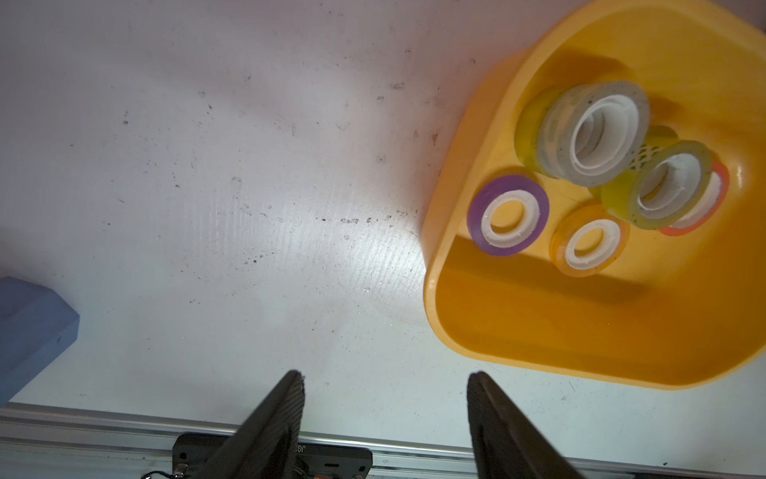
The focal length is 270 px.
To get the purple roll seen at (509, 188) out of the picture by the longest sideways route, do I slide it right or left?
left
Should a rope on the purple roll seen at (509, 188) be pulled rightwards to centre it in the frame?
no
